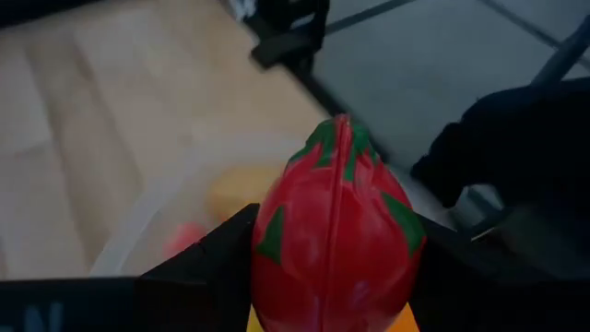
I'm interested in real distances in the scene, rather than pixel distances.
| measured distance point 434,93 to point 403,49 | 296 mm. |
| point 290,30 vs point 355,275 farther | Point 290,30. |
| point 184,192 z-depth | 219 mm. |
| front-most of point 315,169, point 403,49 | Point 315,169. |
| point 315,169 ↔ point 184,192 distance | 171 mm. |
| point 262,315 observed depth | 79 mm. |
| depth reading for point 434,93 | 1288 mm. |
